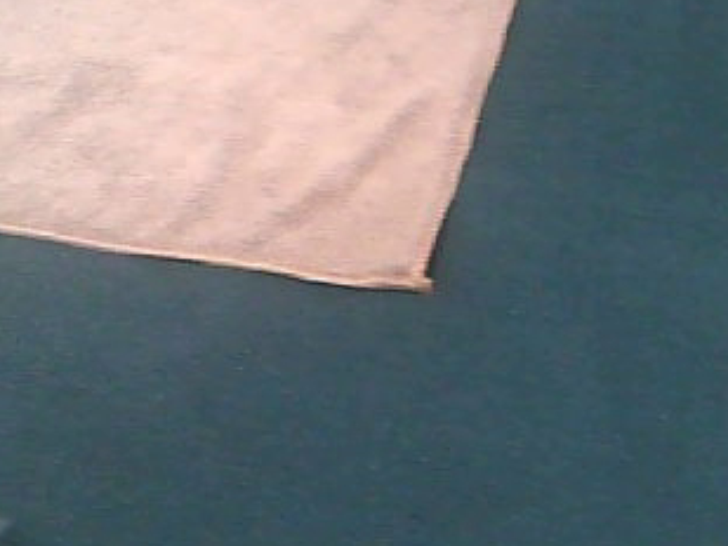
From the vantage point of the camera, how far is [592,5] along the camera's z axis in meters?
0.545

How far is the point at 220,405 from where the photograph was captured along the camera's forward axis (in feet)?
1.351

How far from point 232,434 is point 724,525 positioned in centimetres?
16.6

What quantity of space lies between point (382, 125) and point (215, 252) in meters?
0.095

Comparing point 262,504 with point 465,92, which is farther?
point 465,92

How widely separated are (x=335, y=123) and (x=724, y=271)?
172 millimetres

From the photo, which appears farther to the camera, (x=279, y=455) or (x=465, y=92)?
(x=465, y=92)

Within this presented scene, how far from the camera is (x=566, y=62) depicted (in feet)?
1.707

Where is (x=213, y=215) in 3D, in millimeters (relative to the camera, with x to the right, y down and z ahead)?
(-59, -23, 470)

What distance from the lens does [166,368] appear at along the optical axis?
423mm

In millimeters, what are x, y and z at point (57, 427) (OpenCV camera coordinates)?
(-103, 53, 409)

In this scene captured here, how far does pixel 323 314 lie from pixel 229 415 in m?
0.053

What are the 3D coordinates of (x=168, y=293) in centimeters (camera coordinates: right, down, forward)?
(-7.3, 0.8, 44.6)

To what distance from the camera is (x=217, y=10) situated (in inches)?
21.78

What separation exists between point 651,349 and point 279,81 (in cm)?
20.6

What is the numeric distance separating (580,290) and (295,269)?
0.355ft

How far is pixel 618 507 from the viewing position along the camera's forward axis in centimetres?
37.8

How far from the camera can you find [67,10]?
21.86 inches

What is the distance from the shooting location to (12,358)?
429mm

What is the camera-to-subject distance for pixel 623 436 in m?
0.396

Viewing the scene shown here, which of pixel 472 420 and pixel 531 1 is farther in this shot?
pixel 531 1
